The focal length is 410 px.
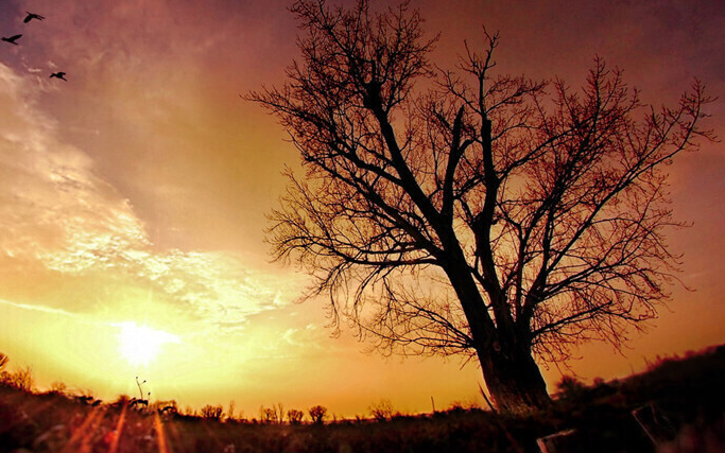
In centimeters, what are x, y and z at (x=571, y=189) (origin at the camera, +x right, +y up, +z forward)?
(415, 94, 989)

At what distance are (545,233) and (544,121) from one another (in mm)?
2560

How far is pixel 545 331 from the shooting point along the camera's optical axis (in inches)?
376

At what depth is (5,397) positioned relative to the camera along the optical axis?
17.5 ft

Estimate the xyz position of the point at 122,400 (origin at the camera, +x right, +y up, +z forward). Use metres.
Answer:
(-4.45, -3.11, 7.19)

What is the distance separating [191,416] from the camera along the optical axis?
8.11m

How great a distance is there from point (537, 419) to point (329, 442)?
287cm

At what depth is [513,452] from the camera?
5838 millimetres

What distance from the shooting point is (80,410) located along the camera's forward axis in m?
6.02

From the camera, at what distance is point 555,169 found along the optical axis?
10019mm

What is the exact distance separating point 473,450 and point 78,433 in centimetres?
478

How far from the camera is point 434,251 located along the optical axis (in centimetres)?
914

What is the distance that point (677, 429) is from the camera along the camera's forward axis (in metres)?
6.13

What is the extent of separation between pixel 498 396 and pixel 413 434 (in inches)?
100

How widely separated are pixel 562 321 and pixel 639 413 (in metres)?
3.46

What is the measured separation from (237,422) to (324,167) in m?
5.50

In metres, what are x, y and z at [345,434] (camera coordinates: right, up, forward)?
(-0.48, -3.30, 7.39)

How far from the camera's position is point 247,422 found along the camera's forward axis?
8.43 meters
